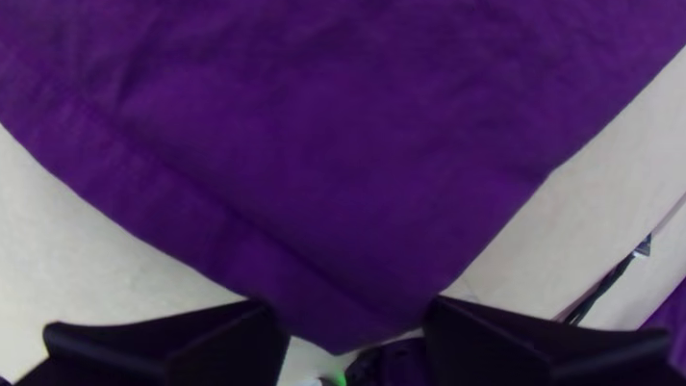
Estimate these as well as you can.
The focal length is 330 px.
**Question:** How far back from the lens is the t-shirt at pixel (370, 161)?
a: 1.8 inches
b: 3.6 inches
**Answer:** b

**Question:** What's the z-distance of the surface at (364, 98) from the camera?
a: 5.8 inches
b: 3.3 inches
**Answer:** b

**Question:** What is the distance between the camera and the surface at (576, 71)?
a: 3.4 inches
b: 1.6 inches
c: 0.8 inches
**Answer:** a

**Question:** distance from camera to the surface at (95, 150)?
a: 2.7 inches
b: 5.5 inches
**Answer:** a

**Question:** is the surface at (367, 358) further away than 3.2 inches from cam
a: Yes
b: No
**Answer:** a

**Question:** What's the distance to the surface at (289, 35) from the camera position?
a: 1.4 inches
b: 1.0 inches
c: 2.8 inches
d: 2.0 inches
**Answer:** c

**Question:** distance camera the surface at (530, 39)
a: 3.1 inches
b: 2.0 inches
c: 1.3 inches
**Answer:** a

